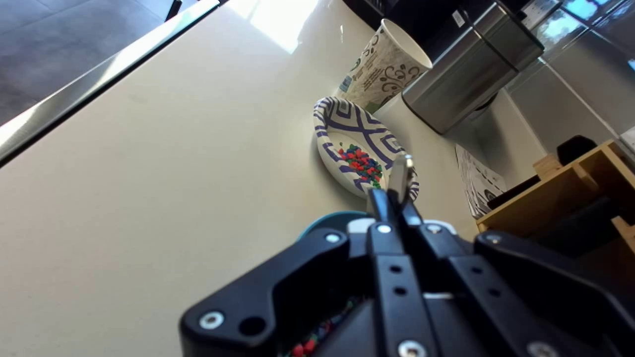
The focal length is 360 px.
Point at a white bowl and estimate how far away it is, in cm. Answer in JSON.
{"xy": [347, 125], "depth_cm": 44.5}
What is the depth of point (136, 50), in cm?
34.0
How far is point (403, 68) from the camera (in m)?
0.44
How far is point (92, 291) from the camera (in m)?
0.18
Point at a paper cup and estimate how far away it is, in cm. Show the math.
Pixel: (393, 61)
Edges: (360, 56), (406, 86)
Apparent span = sqrt((406 - 360)^2 + (86 - 56)^2) = 55 px
Real span: about 7.1 cm
Distance = focal length * real span / apparent span = 360 * 7.1 / 55 = 46.5 cm
